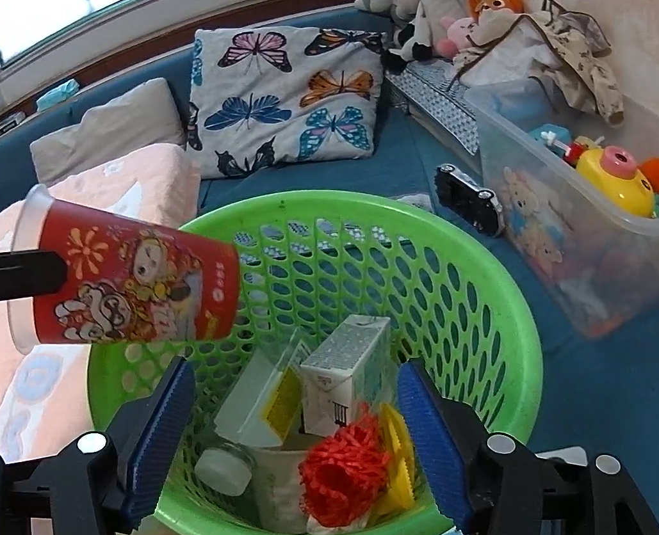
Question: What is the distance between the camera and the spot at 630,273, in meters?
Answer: The spot at 630,273 has a depth from the camera of 0.405 meters.

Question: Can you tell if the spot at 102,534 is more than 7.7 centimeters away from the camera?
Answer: no

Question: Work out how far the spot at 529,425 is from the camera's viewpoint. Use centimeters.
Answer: The distance from the camera to the spot at 529,425 is 16.4 centimeters.

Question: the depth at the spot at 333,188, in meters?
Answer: The spot at 333,188 has a depth from the camera of 0.933 meters.

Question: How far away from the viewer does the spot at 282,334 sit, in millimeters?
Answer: In camera coordinates, the spot at 282,334 has a depth of 376 millimeters.

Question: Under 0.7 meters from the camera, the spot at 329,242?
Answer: yes

